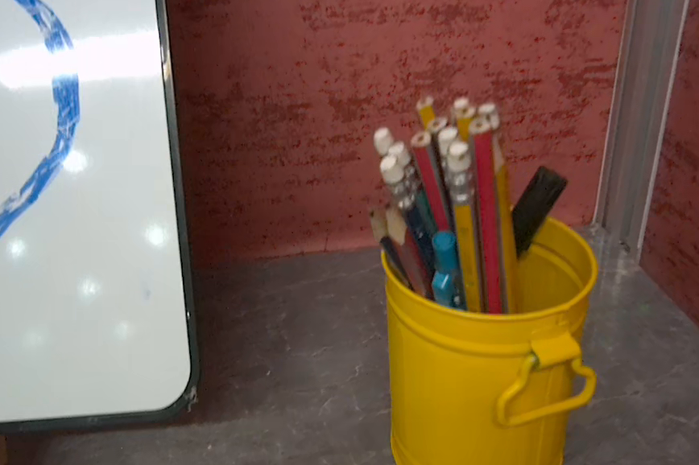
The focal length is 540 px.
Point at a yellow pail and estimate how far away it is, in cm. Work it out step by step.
Pixel: (485, 374)
Opposite edges: (390, 374), (583, 365)
Apparent span = √((583 − 390)² + (374 − 365)²) = 193 px
Physical span ≈ 8.5 cm
Depth = focal length × physical span ÷ apparent span = 540 × 8.5 ÷ 193 = 23.8 cm
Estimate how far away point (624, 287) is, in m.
0.41
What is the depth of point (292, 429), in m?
0.32
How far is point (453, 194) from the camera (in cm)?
17.3
